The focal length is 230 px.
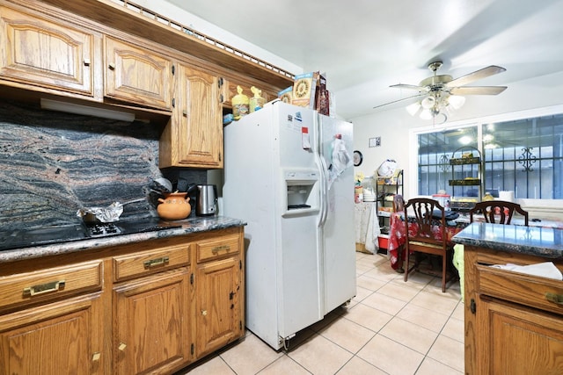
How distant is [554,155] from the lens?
10.1ft

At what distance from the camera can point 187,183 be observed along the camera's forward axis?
187 centimetres

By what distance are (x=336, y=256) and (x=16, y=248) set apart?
1.84 meters

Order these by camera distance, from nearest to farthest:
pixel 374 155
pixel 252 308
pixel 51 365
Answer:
pixel 51 365, pixel 252 308, pixel 374 155

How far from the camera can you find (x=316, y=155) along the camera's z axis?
5.61ft

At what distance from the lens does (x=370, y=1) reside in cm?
177

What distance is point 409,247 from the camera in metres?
2.74

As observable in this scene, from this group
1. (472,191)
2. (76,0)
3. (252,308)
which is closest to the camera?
(76,0)

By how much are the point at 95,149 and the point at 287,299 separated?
1.71 m

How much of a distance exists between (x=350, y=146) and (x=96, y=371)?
2.14 m

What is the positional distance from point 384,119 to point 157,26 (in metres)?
4.08

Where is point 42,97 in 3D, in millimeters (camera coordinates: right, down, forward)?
(-1398, -531, 1346)

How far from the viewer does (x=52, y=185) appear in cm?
150

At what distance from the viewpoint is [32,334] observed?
974 mm

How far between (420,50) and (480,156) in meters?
2.23

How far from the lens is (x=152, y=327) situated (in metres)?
1.27

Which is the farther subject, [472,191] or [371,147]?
[371,147]

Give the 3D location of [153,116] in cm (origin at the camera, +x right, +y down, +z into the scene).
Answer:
(-97, -54, 174)

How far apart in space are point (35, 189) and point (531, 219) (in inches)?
184

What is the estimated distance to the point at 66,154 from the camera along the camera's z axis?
1.55m

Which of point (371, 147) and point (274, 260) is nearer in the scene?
point (274, 260)

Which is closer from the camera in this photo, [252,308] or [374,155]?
[252,308]

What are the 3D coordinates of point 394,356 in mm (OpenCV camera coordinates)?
(753, 1130, 1530)
